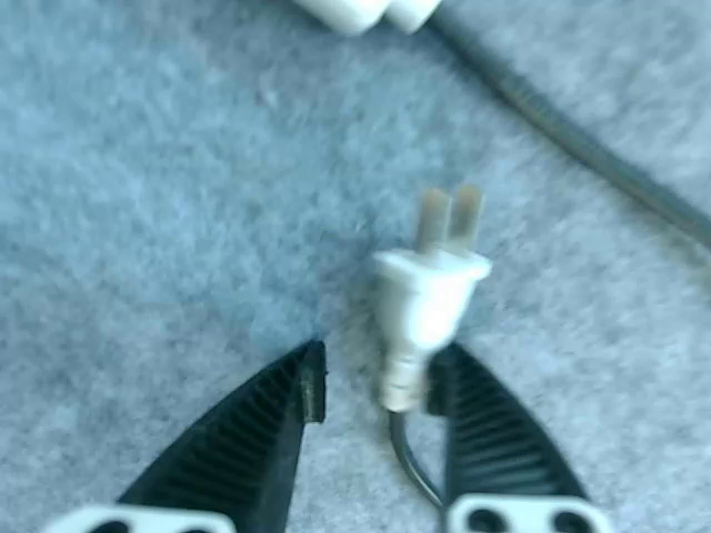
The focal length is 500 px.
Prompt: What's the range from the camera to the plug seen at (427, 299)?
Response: ~10.6 centimetres.

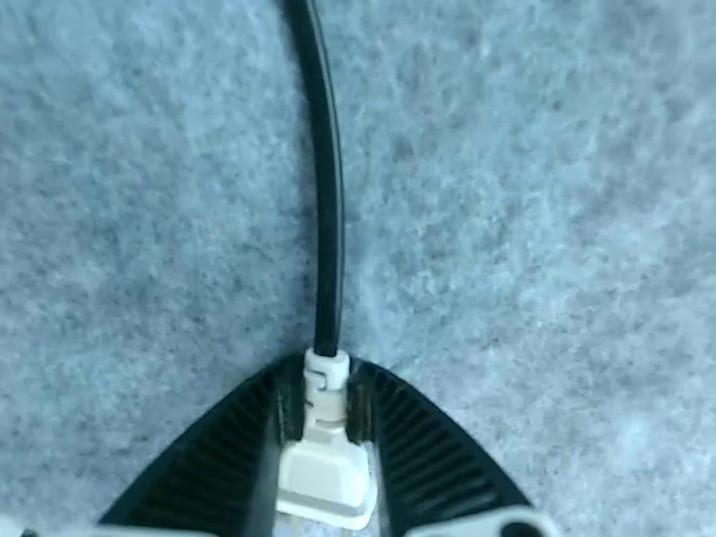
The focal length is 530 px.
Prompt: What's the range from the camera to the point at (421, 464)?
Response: ~9.1 centimetres.

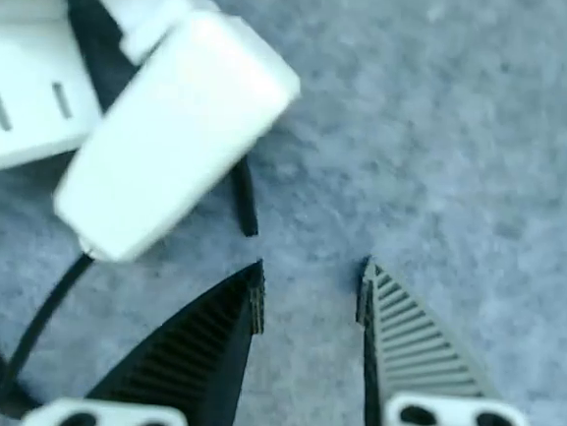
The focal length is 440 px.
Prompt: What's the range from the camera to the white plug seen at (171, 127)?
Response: ~7.3 centimetres.

